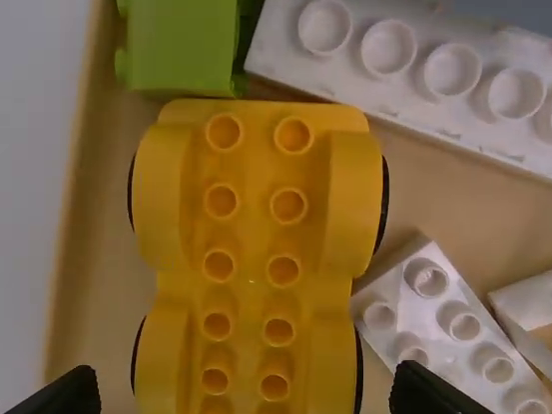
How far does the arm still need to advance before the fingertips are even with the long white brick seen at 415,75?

0.036 m

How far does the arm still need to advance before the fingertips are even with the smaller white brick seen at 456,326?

0.019 m

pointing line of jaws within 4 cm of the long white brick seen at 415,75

no

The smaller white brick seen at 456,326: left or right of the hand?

right

